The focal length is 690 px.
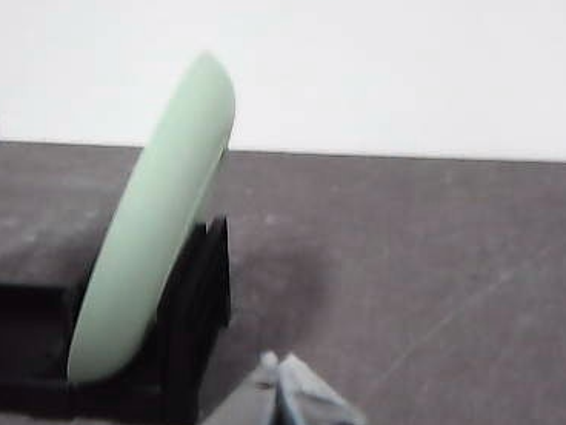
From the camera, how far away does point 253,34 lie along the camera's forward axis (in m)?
0.779

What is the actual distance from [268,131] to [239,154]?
0.147ft

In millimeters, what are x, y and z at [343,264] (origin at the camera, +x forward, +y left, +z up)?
(560, -49, -42)

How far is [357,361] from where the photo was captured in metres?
0.437

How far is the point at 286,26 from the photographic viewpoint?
30.37 inches

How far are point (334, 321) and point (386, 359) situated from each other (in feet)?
0.183

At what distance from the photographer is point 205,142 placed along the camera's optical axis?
335mm

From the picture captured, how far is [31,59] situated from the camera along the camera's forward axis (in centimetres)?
81.8

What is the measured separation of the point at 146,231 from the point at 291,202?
0.373m

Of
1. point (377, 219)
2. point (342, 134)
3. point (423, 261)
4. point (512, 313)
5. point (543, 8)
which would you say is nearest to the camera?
point (512, 313)

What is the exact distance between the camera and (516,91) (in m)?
0.770

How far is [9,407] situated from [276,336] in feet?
0.557

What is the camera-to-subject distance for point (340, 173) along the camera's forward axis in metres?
0.749

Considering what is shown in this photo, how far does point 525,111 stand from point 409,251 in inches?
11.53

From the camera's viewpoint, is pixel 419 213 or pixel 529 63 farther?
pixel 529 63

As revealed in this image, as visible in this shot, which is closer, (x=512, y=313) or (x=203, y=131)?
(x=203, y=131)

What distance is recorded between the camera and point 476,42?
29.75 inches

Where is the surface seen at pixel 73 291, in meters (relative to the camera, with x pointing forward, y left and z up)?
(0.379, 0.115, -0.044)

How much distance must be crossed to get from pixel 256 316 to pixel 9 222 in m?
0.282

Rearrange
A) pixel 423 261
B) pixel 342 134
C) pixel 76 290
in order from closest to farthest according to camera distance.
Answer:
pixel 76 290, pixel 423 261, pixel 342 134

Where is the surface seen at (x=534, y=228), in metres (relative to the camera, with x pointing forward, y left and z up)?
(0.620, -0.224, -0.015)

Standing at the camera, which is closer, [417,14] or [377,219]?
[377,219]

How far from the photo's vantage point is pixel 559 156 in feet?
2.599
